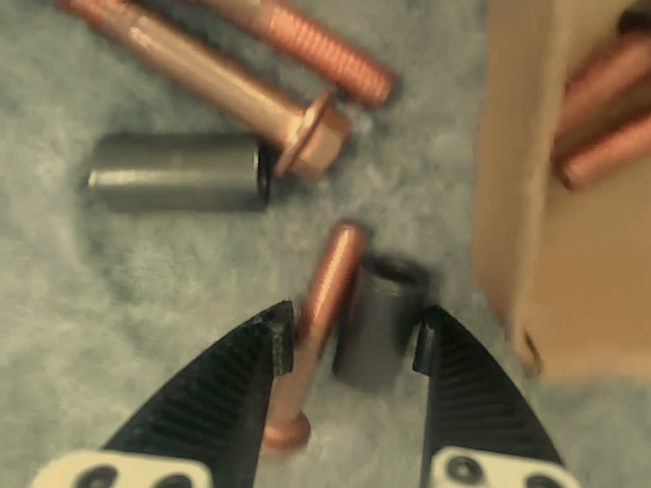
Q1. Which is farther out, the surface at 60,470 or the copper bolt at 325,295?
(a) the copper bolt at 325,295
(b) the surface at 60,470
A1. a

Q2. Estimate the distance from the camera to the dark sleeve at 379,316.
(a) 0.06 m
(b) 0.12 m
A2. b

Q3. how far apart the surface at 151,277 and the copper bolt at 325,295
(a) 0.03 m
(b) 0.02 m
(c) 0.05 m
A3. c

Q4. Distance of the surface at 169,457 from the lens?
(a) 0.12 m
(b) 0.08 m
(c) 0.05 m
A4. b

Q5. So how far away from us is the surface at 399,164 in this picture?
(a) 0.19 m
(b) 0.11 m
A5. b

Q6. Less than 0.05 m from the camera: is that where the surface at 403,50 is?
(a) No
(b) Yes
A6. a

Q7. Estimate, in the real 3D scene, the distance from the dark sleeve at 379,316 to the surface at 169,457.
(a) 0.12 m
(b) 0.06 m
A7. b

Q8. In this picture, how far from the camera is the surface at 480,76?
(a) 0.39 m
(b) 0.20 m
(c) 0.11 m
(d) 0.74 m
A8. c

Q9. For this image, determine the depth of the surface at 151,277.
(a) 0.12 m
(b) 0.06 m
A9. a

